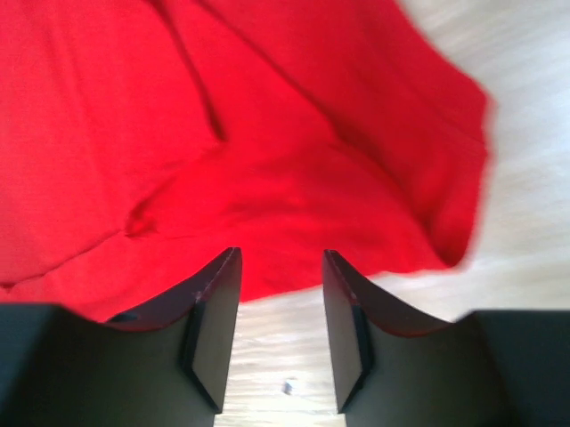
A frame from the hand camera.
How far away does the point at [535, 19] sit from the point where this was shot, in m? Approx. 0.145 m
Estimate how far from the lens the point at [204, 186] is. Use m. Approx. 0.248 m
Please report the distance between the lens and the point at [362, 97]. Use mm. Approx. 183 mm
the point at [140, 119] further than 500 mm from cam No
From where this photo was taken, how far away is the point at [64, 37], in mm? Approx. 258 mm
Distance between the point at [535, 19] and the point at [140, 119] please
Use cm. Approx. 23.7 cm
